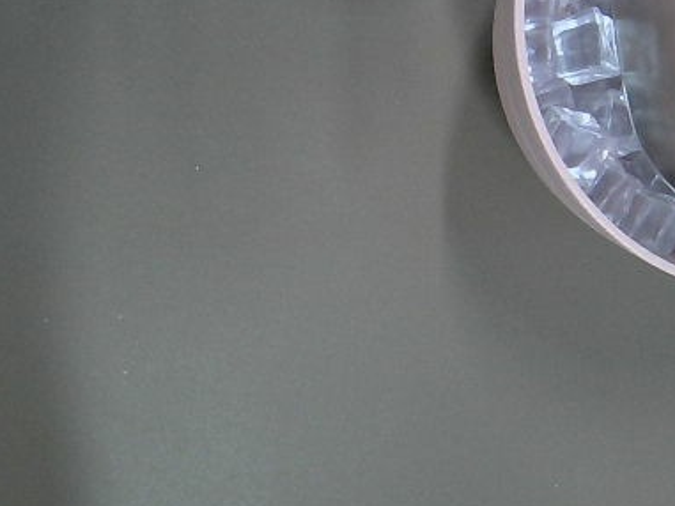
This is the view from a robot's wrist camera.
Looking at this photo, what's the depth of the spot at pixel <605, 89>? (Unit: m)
Roughly 0.330m from the viewpoint.
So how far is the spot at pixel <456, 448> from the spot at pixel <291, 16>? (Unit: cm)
Just about 21.5cm.
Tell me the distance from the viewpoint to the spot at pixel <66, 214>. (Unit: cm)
Somewhere near 35.3cm.
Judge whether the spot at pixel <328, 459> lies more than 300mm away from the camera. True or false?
True
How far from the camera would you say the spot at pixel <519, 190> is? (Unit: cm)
About 39.1cm.
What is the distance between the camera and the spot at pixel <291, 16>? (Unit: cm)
36.5cm.
